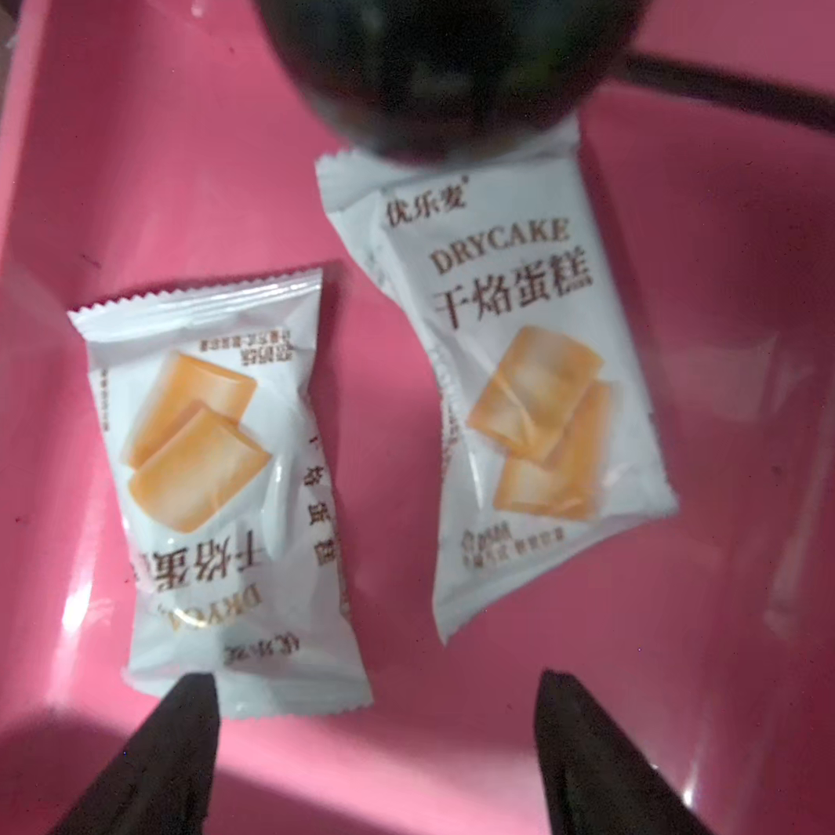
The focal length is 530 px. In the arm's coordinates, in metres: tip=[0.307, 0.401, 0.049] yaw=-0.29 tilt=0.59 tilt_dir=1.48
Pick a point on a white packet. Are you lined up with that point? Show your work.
White packet: pixel (201, 361)
Where the gripper would land: (392, 648)
Error right in the image: about -0.037 m
Error up in the image: about 0.059 m
Image right, in the arm's axes = (cos(yaw), sin(yaw)) = (cos(-0.29), sin(-0.29)) = (0.958, -0.286)
Image up, in the arm's axes = (-sin(yaw), cos(yaw)) = (0.286, 0.958)
Move = error right * image right + error up * image up = -0.037 * (0.958, -0.286) + 0.059 * (0.286, 0.958) = (-0.019, 0.067) m
New position = tip + move = (0.307, 0.401) + (-0.019, 0.067) = (0.288, 0.468) m
Distance to move = sqrt((-0.019)^2 + 0.067^2) = 0.070 m
Lined up (within 0.02 m)? 0.070 >= 0.02, so no
